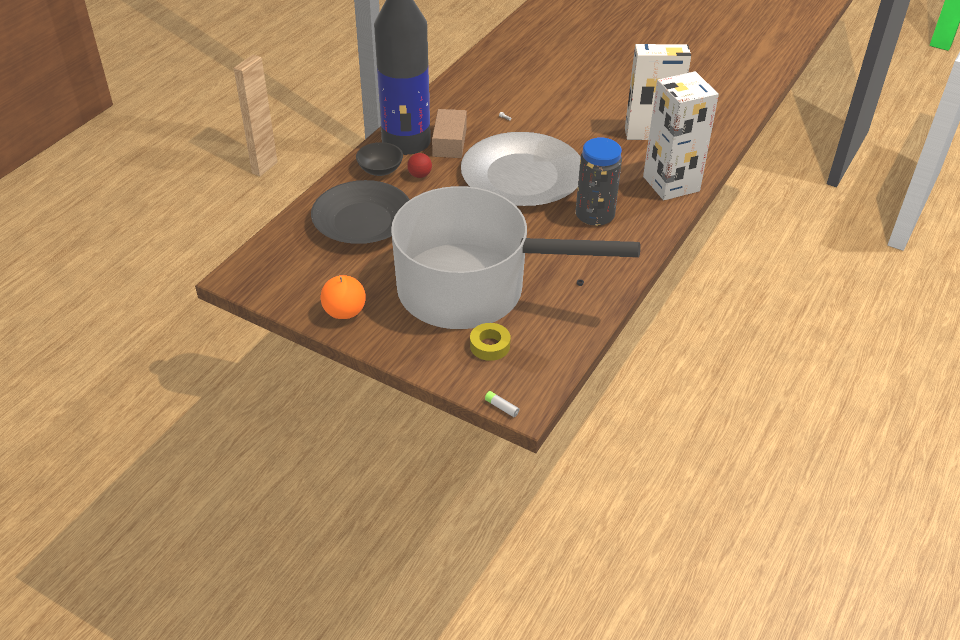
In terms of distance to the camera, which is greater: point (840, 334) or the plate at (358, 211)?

Point (840, 334) is deeper.

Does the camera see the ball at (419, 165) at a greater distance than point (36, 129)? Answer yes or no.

no

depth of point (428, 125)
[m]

Looks like 1.9 m.

